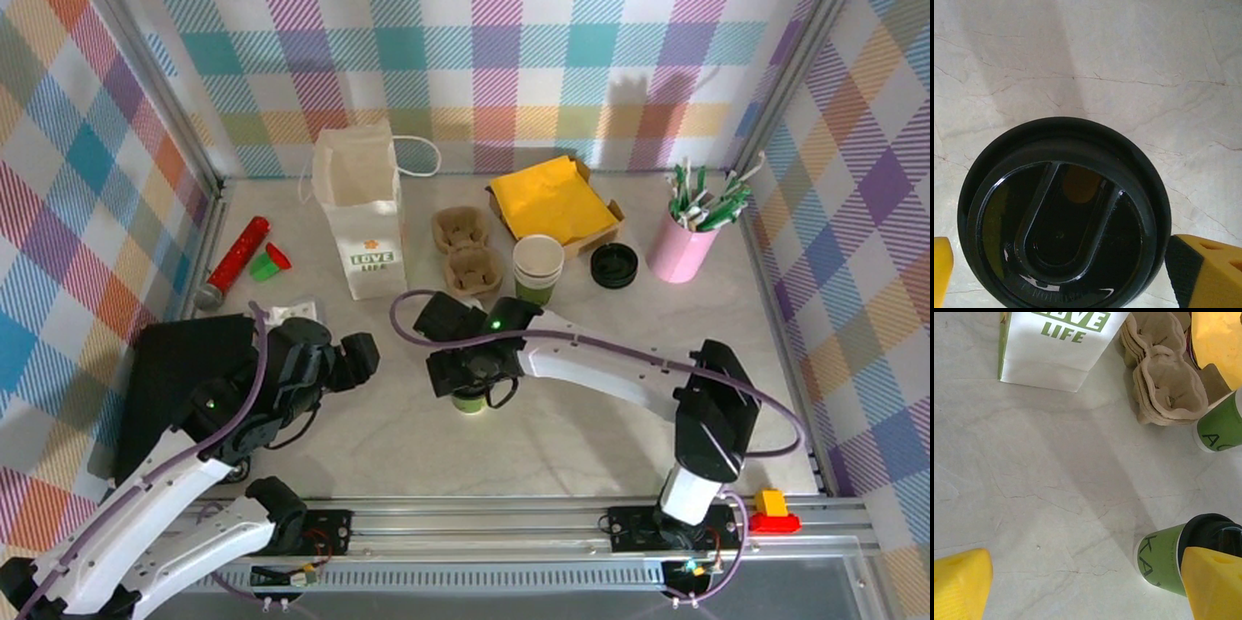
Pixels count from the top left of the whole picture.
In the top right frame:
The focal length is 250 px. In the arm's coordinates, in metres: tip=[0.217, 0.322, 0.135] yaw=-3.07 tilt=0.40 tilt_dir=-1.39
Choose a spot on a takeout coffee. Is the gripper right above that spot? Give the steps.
Takeout coffee: pixel (1065, 224)
Spot straight below the gripper: (1059, 245)
Error right in the image ≈ 0.003 m
Error up in the image ≈ 0.008 m
Image right, in the arm's axes = (cos(yaw), sin(yaw)) = (cos(-3.07), sin(-3.07)) = (-0.997, -0.072)
Image up, in the arm's axes = (-sin(yaw), cos(yaw)) = (0.072, -0.997)
Move = error right × image right + error up × image up = 0.003 × (-0.997, -0.072) + 0.008 × (0.072, -0.997) = (-0.002, -0.008) m
New position = tip + move = (0.217, 0.322) + (-0.002, -0.008) = (0.215, 0.314) m
Length of the move = √((-0.002)² + (-0.008)²) = 0.008 m
Lined up (within 0.02 m)? 0.008 < 0.02, so yes
